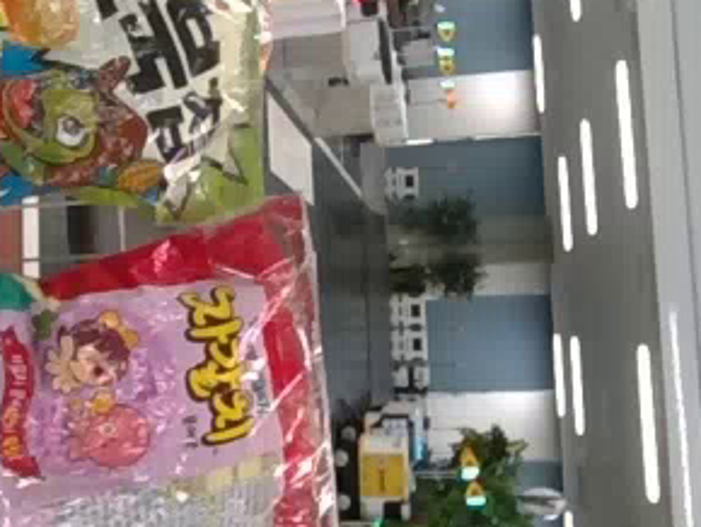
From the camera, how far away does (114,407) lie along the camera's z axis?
0.372 m

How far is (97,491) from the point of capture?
373 mm

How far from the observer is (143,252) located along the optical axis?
16.17 inches

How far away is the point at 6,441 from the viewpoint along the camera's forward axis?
14.04 inches

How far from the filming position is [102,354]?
37.2 centimetres

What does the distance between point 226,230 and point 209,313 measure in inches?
1.58

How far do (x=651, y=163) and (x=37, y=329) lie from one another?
0.269 metres

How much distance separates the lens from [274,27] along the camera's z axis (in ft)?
9.042

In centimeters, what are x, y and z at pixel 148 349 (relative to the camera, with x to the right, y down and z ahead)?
(-8.1, 3.5, 38.0)

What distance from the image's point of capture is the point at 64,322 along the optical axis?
36.9 centimetres

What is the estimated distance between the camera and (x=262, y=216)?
1.374ft

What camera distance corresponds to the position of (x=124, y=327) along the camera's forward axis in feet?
1.240

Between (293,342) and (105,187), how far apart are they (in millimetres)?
106

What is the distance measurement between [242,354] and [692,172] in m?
0.209

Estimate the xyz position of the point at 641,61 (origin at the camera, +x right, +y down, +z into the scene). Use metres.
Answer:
(0.127, -0.089, 0.430)

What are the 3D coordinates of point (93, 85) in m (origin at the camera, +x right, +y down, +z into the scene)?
(-0.110, -0.076, 0.395)
